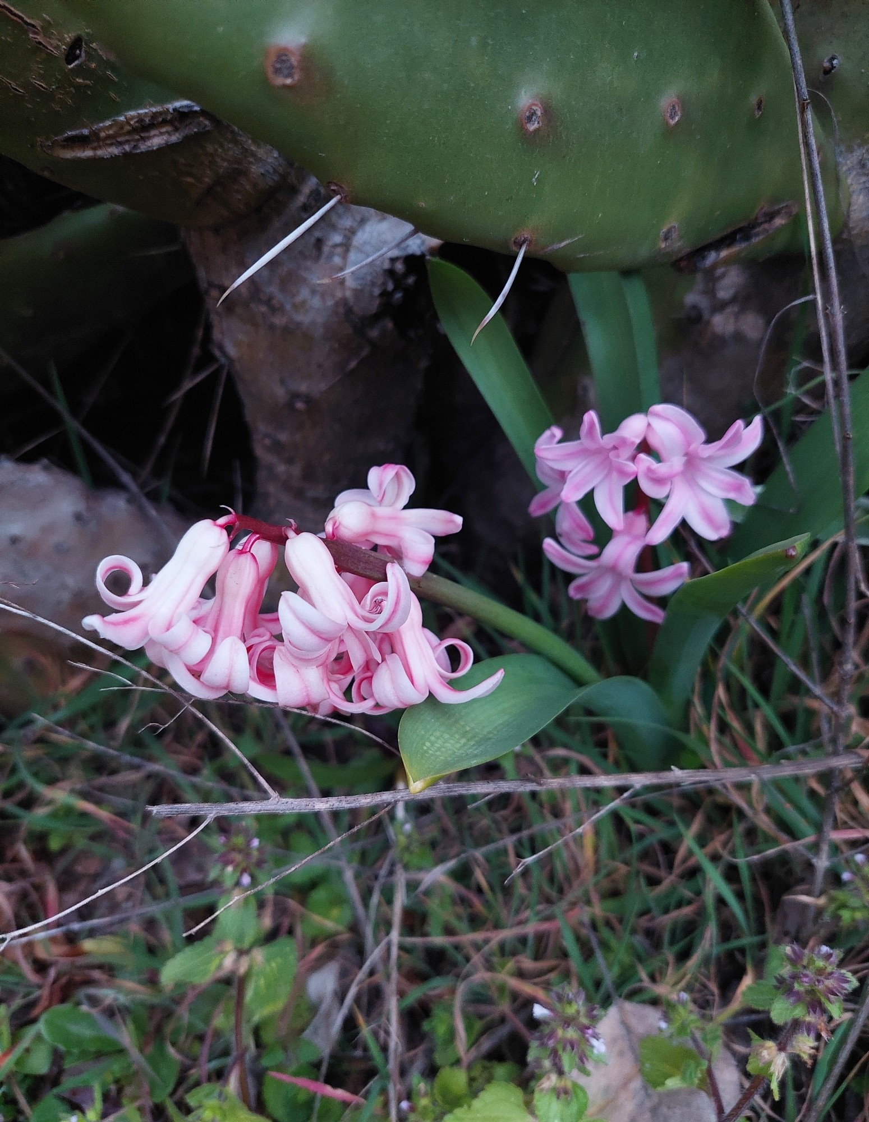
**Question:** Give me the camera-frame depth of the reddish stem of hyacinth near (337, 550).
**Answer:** It's roughly 277 mm from the lens.

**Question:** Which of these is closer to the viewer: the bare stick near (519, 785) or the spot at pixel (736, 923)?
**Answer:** The bare stick near (519, 785) is in front.

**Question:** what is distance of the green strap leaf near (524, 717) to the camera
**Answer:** I'd estimate 309 mm.

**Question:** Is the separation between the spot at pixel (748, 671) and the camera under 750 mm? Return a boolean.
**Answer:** true

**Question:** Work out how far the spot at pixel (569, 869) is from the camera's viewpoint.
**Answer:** Around 388 mm.

